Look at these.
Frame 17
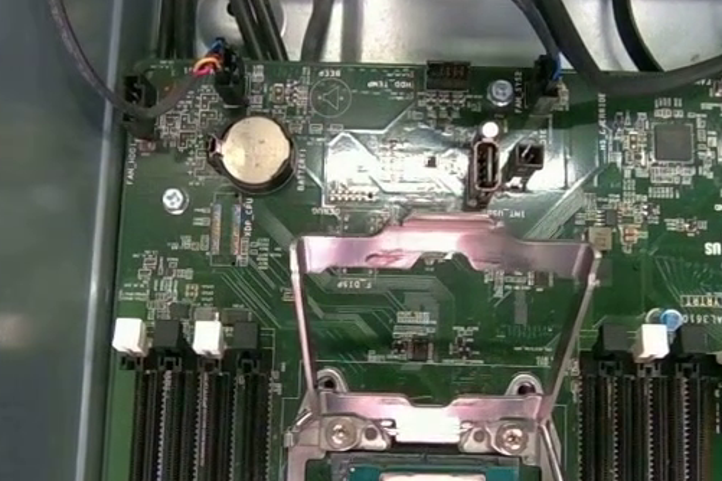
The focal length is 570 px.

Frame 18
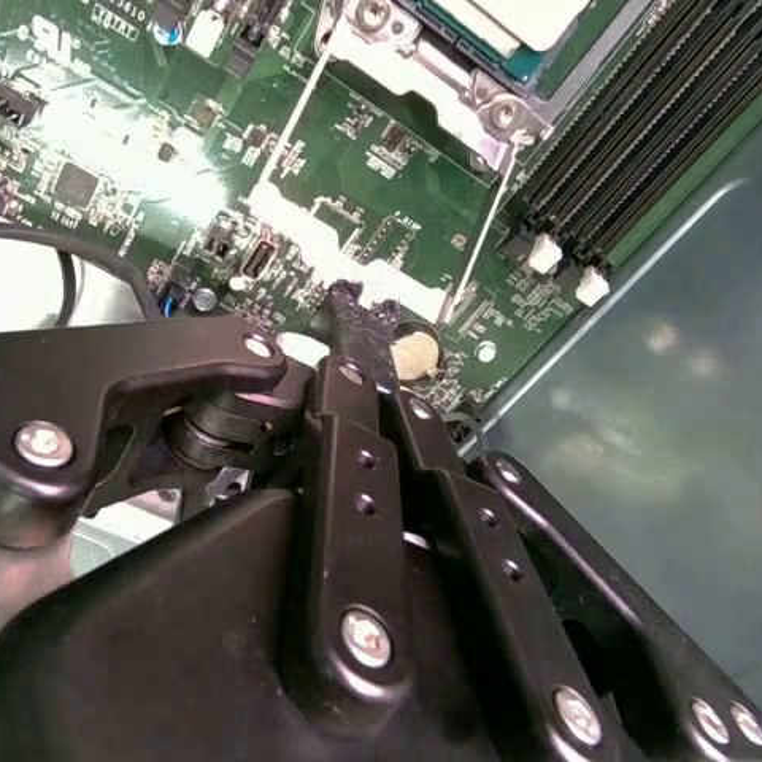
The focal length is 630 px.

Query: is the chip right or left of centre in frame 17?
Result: right
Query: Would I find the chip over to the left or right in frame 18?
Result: left
